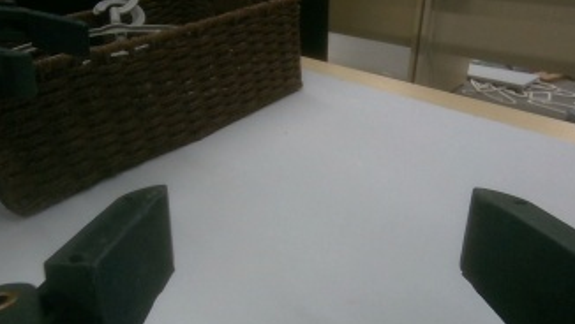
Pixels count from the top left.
### Tell me which of the point at [526, 14] and the point at [526, 252] is more distant from the lens. Use a full sentence.
Given the point at [526, 14] and the point at [526, 252], the farther one from the lens is the point at [526, 14].

### What's the length of the vector from the point at [147, 150] to the point at [447, 81]? Use a full sentence.
The real-world distance between the point at [147, 150] and the point at [447, 81] is approximately 197.5 centimeters.

### Estimate the true distance between the point at [526, 14] and the point at [526, 252]. Use a full sentence.
Between the point at [526, 14] and the point at [526, 252], the distance is 167.0 centimeters.

### Distance of the point at [147, 150] from camera < 80 centimeters? (yes/no)
Yes.

### distance from camera to the point at [447, 81]? Use a full sentence.
From the lens, the point at [447, 81] is about 205.4 centimeters away.

### What's the distance to the point at [365, 80] from the camera position? Use a full sentence.
The distance between the lens and the point at [365, 80] is 59.7 centimeters.

### If I'm looking through this camera, how far away is the point at [427, 249]? Use a full sentence.
The point at [427, 249] is at a depth of 27.6 centimeters.

